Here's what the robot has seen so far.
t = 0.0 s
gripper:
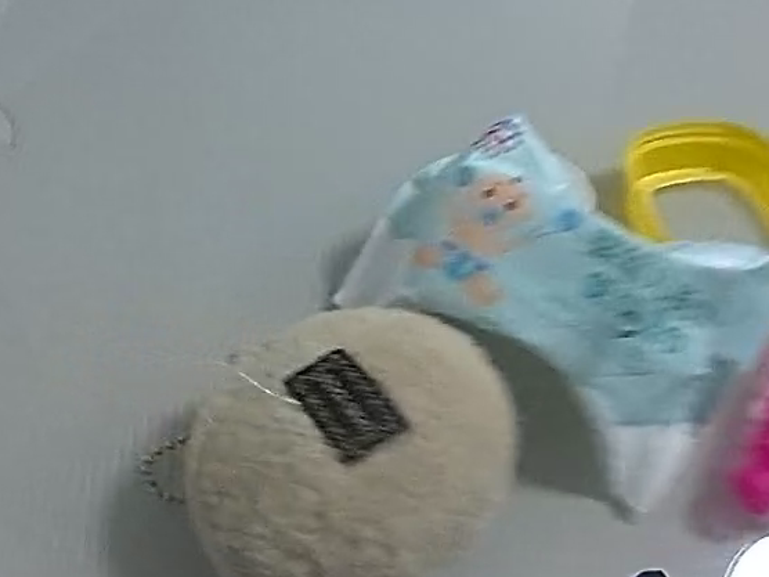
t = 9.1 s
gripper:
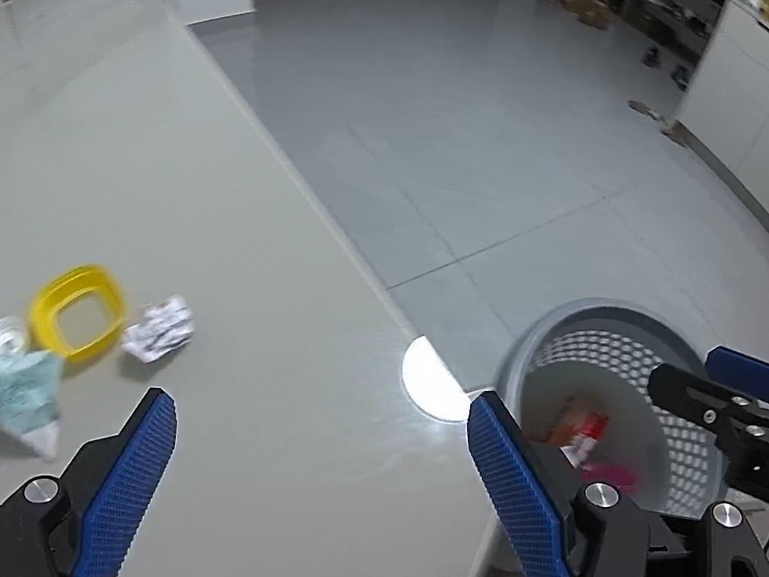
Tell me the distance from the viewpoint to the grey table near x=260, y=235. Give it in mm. 387
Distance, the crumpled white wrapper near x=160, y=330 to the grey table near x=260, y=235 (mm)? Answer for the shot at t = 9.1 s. 122
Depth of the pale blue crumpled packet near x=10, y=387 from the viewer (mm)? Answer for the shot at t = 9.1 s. 247
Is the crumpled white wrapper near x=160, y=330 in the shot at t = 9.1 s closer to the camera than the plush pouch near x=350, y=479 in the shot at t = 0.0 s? no
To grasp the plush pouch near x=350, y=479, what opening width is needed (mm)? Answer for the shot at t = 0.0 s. 77
